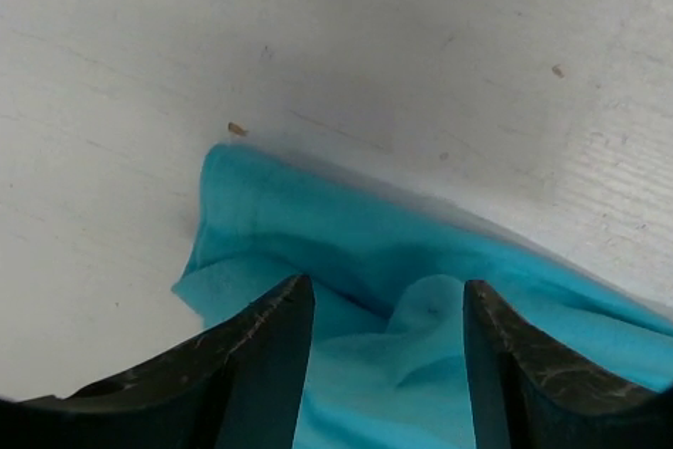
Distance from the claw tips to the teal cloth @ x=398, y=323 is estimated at 0.032 metres.
